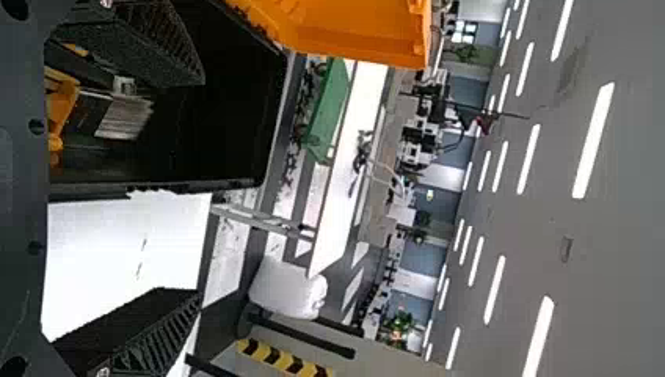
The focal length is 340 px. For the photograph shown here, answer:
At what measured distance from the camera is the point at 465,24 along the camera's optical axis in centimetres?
1224.1

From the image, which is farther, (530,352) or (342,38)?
(530,352)

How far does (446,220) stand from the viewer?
41.873ft

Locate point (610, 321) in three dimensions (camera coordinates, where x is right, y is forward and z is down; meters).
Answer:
(2.194, 2.657, 1.060)

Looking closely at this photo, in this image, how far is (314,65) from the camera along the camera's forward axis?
2.79 metres

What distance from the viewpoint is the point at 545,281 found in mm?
4057

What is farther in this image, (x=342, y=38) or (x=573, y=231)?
(x=573, y=231)

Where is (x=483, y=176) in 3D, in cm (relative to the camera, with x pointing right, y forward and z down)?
(442.8, 993.8, -29.8)

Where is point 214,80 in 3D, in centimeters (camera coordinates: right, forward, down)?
(-16.3, 46.8, -14.6)

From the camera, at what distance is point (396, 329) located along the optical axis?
10229 millimetres

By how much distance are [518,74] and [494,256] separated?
15.525ft

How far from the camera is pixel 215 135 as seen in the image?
0.47 m

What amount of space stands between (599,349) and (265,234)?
2.83m

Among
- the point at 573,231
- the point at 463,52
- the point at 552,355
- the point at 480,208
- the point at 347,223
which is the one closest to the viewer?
the point at 347,223

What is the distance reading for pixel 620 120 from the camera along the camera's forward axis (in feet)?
10.86

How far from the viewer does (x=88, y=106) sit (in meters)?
0.33

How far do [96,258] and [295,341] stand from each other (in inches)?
97.95

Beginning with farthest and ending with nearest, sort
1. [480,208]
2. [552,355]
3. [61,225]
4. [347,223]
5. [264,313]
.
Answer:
[480,208]
[552,355]
[264,313]
[347,223]
[61,225]

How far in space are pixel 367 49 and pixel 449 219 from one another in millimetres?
13142

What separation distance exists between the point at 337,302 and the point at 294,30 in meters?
6.48

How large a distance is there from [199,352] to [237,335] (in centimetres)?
41.0

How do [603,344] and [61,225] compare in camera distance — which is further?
[603,344]

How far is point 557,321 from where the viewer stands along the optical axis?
11.468 feet
